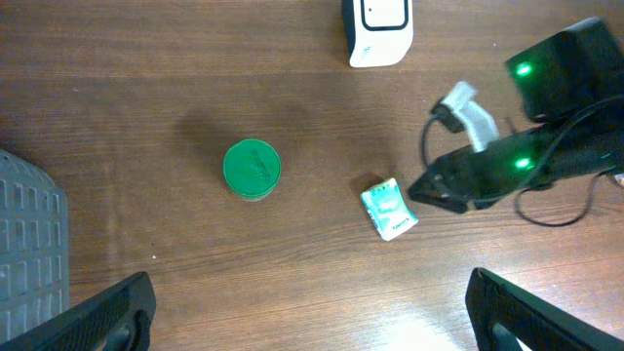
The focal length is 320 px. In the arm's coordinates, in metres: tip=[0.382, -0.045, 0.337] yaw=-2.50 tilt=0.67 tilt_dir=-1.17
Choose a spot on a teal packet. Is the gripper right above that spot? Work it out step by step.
Teal packet: at (393, 217)
Where the gripper would land: (263, 248)
Gap right in the image ≈ 0.181 m
Gap up in the image ≈ 0.046 m
Image right, in the arm's axes = (cos(yaw), sin(yaw)) = (cos(-2.50), sin(-2.50)) = (-0.801, -0.598)
Image up, in the arm's axes = (-sin(yaw), cos(yaw)) = (0.598, -0.801)
Move = gap right × image right + gap up × image up = 0.181 × (-0.801, -0.598) + 0.046 × (0.598, -0.801) = (-0.117, -0.145) m
New position = tip + move = (0.382, -0.045) + (-0.117, -0.145) = (0.265, -0.190) m
Distance to move = √((-0.117)² + (-0.145)²) = 0.186 m
Lined up (within 0.02 m)? 0.186 ≥ 0.02, so no
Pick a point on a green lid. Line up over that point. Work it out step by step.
Green lid: at (252, 164)
Where the gripper would land: (263, 248)
Gap right in the image ≈ -0.021 m
Gap up in the image ≈ 0.098 m
Image right, in the arm's axes = (cos(yaw), sin(yaw)) = (cos(-2.50), sin(-2.50)) = (-0.801, -0.598)
Image up, in the arm's axes = (-sin(yaw), cos(yaw)) = (0.598, -0.801)
Move = gap right × image right + gap up × image up = -0.021 × (-0.801, -0.598) + 0.098 × (0.598, -0.801) = (0.075, -0.066) m
New position = tip + move = (0.382, -0.045) + (0.075, -0.066) = (0.457, -0.111) m
Distance to move = √(0.075² + (-0.066)²) = 0.100 m
Lined up to begin with (within 0.02 m)? 0.100 ≥ 0.02, so no
